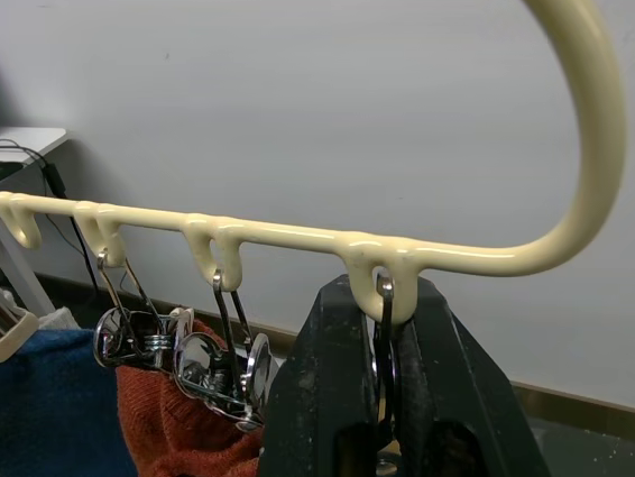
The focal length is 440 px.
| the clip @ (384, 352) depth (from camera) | 7.6 centimetres |
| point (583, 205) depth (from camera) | 6.5 centimetres |
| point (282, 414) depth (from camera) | 6.1 centimetres |
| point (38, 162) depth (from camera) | 87.4 centimetres |
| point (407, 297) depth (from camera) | 7.4 centimetres |
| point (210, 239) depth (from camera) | 9.5 centimetres |
